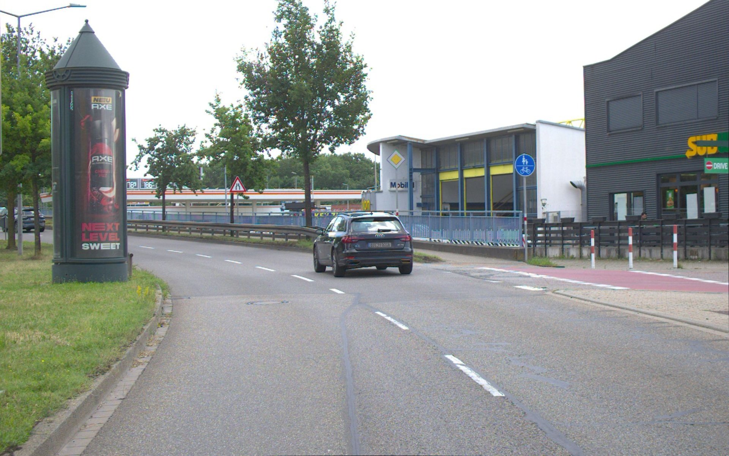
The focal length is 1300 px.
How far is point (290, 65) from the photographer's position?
160ft

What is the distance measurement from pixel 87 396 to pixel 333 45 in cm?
3947

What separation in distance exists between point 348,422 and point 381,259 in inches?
718

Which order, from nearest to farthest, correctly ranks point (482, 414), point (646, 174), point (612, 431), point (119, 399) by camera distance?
1. point (612, 431)
2. point (482, 414)
3. point (119, 399)
4. point (646, 174)

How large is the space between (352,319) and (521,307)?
286 cm

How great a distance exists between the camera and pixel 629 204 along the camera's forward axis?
48987 mm

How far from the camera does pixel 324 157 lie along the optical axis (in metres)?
49.2

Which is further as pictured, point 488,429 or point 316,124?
point 316,124

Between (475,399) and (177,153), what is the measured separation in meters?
63.0

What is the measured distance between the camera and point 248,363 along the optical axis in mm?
13797

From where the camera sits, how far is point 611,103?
49506mm

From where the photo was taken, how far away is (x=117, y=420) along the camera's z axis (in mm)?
10004

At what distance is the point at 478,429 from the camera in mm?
9323

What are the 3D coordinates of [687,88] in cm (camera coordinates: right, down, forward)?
(1121, -462, 4488)

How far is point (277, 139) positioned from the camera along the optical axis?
51.7m

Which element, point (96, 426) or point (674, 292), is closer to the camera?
point (96, 426)

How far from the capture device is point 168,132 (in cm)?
7203

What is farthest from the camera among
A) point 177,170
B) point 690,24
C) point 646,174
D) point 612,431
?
point 177,170

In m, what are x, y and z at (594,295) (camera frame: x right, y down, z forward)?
(4.04, 1.25, 22.65)

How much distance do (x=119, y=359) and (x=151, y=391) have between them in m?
0.88

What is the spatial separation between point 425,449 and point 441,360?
198 inches

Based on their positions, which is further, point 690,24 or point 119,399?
point 690,24

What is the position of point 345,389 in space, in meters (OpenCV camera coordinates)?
(-0.14, 1.46, 11.51)
